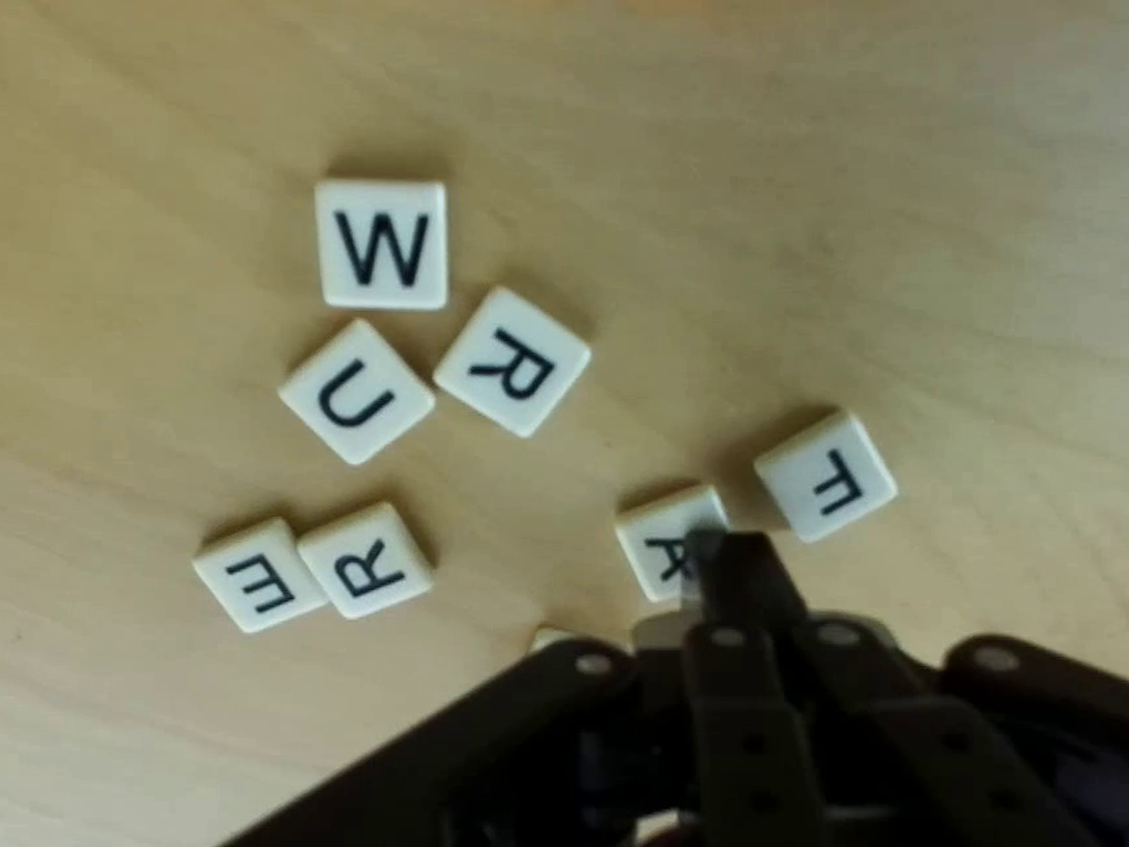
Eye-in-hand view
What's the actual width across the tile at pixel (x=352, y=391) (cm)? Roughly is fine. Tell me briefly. Best guess: 2 centimeters.
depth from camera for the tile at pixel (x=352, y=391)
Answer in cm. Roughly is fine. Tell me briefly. The tile at pixel (x=352, y=391) sits about 15 centimeters away.
